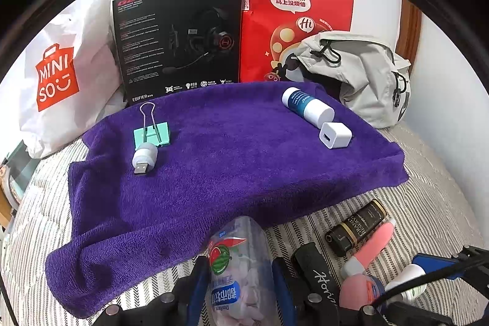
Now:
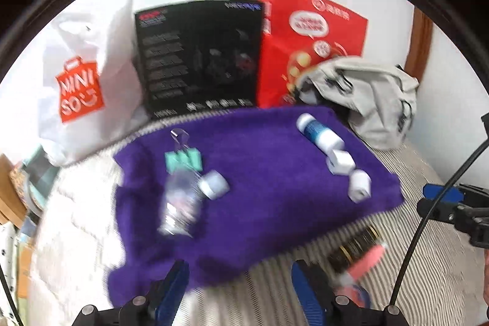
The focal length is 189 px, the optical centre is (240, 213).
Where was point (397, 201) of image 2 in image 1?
[401, 174]
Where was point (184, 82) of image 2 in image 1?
[159, 62]
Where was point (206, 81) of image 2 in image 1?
[184, 61]
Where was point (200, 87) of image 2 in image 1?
[177, 68]
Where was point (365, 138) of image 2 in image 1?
[359, 114]
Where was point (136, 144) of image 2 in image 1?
[104, 122]
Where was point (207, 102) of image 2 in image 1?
[187, 84]
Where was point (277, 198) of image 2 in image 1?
[258, 169]
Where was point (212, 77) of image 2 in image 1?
[190, 57]
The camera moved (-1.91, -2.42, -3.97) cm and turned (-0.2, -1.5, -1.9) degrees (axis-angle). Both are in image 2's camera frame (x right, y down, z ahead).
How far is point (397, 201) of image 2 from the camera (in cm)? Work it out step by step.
Same point in image 1: (401, 174)
Lens distortion: too large to triangulate
Depth ≈ 20.6 cm
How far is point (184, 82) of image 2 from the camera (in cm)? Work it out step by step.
Same point in image 1: (159, 62)
Lens distortion: too large to triangulate
Depth ≈ 26.3 cm
